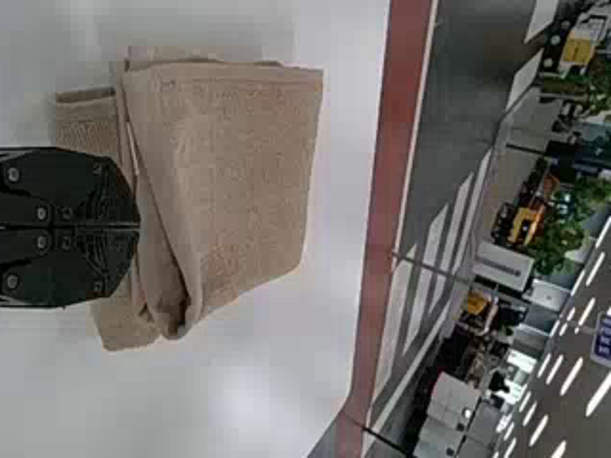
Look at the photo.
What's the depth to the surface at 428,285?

5763mm

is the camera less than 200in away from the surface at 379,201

yes

